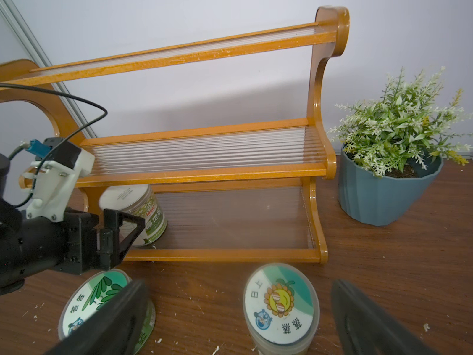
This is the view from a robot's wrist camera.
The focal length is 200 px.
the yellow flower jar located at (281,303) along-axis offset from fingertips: 3.2in.
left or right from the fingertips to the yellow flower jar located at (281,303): Right.
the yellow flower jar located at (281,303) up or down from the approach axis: Down.
